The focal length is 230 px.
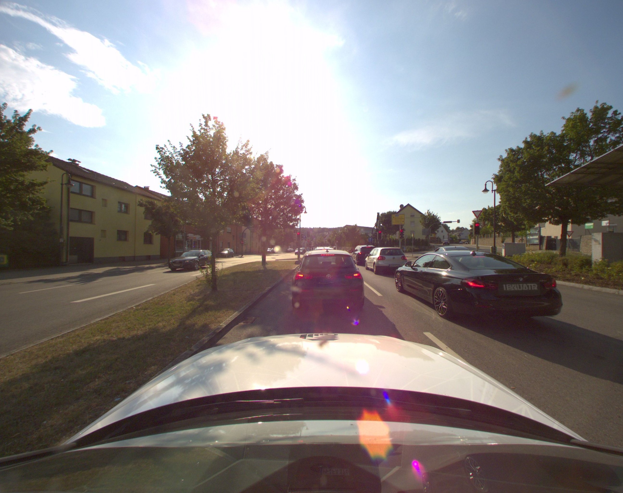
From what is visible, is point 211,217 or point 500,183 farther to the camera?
point 500,183

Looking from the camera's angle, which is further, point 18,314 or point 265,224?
point 265,224

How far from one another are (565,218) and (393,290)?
42.8ft

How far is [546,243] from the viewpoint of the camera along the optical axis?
117 ft

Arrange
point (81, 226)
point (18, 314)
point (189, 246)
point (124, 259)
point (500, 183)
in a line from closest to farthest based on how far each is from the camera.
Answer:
point (18, 314), point (500, 183), point (81, 226), point (124, 259), point (189, 246)

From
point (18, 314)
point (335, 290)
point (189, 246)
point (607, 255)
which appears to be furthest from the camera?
point (189, 246)

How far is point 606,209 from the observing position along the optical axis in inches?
476

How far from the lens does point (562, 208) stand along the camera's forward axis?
1298 centimetres

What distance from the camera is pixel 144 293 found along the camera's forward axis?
780 centimetres

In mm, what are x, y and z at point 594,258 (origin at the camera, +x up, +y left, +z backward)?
(-553, -11416, -9532)

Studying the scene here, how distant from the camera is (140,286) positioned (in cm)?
934

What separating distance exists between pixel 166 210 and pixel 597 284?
2932 centimetres

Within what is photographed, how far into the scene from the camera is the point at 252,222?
628 inches

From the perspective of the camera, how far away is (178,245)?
32.6 metres

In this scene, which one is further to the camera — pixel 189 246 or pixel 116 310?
pixel 189 246

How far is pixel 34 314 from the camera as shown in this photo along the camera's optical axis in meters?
5.47

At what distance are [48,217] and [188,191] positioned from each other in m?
19.2

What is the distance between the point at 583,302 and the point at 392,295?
464 cm

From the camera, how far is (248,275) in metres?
12.3

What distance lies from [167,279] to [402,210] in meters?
67.6

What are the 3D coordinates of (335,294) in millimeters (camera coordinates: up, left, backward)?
(-1067, -437, -5146)

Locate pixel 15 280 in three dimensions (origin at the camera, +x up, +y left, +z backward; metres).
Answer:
(-1.76, 15.11, -11.71)

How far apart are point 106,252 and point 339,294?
994 inches
